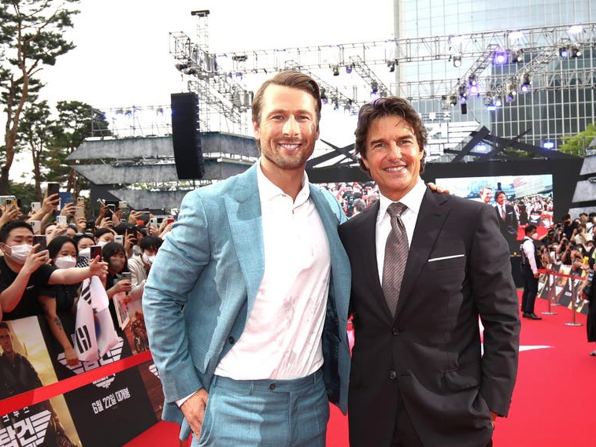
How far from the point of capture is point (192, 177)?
75.5 feet

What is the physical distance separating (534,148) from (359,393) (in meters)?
22.6

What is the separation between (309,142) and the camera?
2181 mm

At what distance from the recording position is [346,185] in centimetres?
2303

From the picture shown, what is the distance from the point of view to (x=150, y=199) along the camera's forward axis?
31490 mm

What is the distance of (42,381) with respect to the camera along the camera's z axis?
4.05m

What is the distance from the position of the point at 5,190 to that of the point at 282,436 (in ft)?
103

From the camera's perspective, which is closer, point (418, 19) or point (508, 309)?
point (508, 309)

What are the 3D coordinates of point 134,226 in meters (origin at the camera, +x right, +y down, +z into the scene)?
(-2.06, 0.03, 8.06)

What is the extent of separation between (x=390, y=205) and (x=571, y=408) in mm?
4143

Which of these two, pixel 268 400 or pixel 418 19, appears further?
pixel 418 19

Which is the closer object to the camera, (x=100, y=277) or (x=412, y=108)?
(x=412, y=108)

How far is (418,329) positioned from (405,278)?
172 mm

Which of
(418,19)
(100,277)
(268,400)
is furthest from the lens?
(418,19)

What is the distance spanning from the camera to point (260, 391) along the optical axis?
2.06 metres

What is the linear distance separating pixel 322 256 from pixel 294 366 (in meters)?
0.37

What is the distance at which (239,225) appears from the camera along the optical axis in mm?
2091

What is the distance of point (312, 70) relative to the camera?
2384 centimetres

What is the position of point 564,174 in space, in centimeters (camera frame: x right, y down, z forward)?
(907, -167, 2138)

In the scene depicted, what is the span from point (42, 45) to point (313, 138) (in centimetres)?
2962

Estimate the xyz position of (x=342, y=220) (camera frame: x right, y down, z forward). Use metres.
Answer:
(0.18, -0.01, 2.54)

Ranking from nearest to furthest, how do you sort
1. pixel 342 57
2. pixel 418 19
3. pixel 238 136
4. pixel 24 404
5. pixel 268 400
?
pixel 268 400 → pixel 24 404 → pixel 342 57 → pixel 238 136 → pixel 418 19

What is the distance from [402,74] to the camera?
73.7 m
